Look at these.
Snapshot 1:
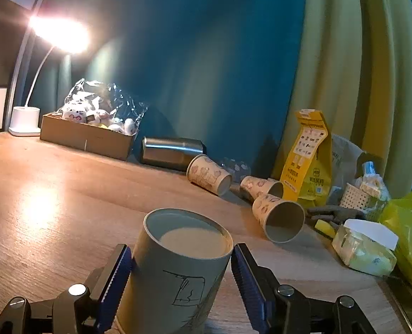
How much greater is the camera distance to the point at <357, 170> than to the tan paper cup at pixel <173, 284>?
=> 417 millimeters.
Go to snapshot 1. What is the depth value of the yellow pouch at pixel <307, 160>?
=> 493 millimeters.
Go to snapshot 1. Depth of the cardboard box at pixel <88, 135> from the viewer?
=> 474 millimeters.
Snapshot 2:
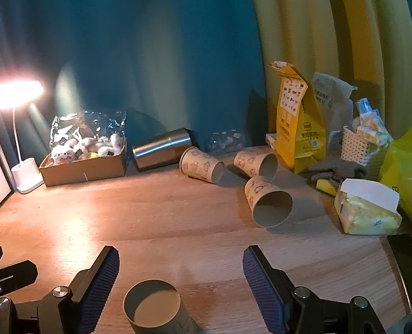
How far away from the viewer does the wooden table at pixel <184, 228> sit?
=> 366 millimeters.
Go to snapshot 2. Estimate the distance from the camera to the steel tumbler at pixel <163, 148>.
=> 555 millimeters.
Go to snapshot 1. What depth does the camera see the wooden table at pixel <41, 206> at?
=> 206 millimeters.
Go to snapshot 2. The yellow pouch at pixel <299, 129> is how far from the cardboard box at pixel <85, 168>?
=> 539 millimeters.
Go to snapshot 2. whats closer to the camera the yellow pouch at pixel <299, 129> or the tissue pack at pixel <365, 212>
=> The tissue pack.
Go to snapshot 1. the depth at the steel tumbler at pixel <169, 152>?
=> 538 millimeters.
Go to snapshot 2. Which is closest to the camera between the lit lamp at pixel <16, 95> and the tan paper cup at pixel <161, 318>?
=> The tan paper cup.
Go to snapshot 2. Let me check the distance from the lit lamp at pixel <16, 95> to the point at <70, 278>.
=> 508 millimeters.
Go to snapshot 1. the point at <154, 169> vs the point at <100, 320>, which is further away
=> The point at <154, 169>.
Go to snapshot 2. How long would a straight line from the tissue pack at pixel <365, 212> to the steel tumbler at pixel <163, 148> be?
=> 477 millimeters.
